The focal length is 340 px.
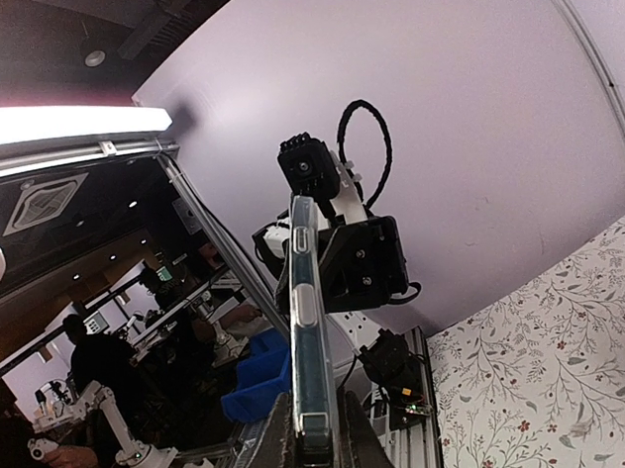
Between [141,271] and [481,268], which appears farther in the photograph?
[141,271]

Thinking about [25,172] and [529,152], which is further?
[529,152]

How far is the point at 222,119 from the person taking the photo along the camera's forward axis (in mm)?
748

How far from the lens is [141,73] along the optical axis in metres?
2.48

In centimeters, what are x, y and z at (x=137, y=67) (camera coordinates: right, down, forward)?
(-149.5, -141.5, 237.5)

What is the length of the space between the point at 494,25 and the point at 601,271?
0.57 meters

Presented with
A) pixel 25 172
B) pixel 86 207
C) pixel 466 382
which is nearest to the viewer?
pixel 25 172

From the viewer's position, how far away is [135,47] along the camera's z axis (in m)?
2.15

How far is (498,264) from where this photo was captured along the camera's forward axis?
2.372 ft

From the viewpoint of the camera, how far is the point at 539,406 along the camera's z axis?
378 millimetres

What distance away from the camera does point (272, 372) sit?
0.90 meters

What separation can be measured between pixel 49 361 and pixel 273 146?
3.23m

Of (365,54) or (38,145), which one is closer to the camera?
(38,145)

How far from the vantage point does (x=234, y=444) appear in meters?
0.75

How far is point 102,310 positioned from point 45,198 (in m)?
1.40

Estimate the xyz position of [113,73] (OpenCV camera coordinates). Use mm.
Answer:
(-1623, -1305, 2212)

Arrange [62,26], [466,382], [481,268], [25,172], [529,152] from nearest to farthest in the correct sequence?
1. [25,172]
2. [466,382]
3. [529,152]
4. [481,268]
5. [62,26]

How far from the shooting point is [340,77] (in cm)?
67.5

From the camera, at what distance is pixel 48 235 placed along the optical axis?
3550 mm

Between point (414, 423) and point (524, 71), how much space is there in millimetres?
756

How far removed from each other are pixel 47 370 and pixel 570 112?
12.589 ft

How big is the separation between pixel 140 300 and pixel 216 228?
333.3cm

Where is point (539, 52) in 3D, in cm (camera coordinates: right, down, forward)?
(51.0, -40.7, 56.5)
